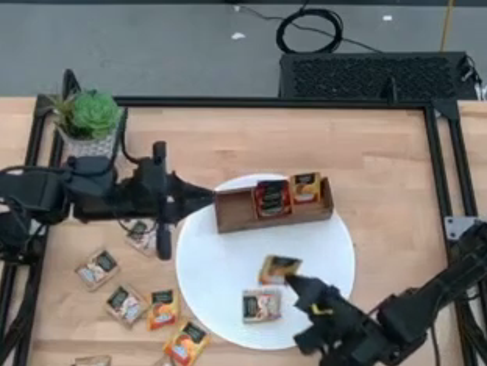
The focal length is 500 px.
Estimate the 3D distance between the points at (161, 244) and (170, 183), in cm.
10.4
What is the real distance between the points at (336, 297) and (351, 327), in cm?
5.4
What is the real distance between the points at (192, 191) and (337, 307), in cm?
29.5
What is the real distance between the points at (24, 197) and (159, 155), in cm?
20.4
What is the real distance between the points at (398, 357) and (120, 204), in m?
0.458
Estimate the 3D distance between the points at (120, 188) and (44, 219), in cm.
12.0
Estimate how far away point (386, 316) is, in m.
0.725
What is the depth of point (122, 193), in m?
0.735
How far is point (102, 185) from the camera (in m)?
0.658
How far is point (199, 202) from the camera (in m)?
0.763
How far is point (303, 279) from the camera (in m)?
0.838
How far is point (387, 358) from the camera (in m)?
0.714
